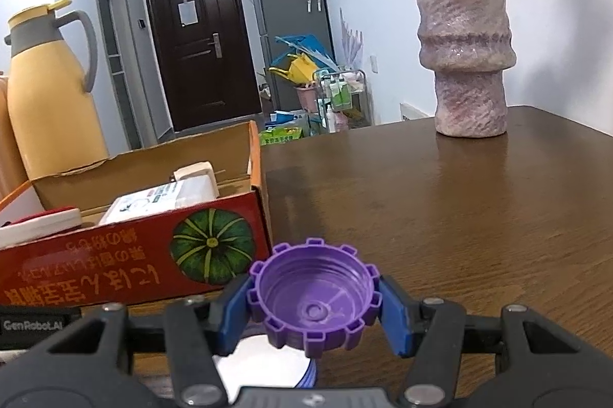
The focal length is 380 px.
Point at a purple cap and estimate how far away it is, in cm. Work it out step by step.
Pixel: (314, 298)
Edges: (254, 283), (377, 313)
Apparent size = √((377 - 254)² + (313 - 283)²) = 127 px
Physical size ≈ 4.3 cm
Depth = focal length × physical size / apparent size = 380 × 4.3 / 127 = 12.9 cm
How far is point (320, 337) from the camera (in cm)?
11.3
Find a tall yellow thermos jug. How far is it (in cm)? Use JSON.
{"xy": [53, 114], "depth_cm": 43.8}
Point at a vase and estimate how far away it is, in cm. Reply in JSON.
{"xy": [465, 36], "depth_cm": 42.2}
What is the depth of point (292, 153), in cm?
54.8
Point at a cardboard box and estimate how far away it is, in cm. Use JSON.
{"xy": [175, 253], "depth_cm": 24.8}
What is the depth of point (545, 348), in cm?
7.3
